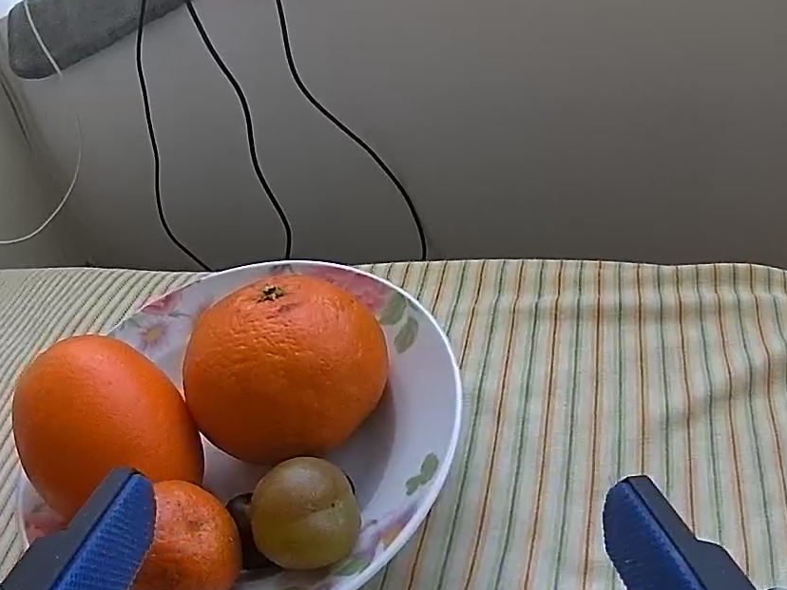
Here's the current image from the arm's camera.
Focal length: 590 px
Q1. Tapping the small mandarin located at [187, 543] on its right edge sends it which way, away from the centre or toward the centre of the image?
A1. away from the centre

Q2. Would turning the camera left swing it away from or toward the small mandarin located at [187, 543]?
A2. toward

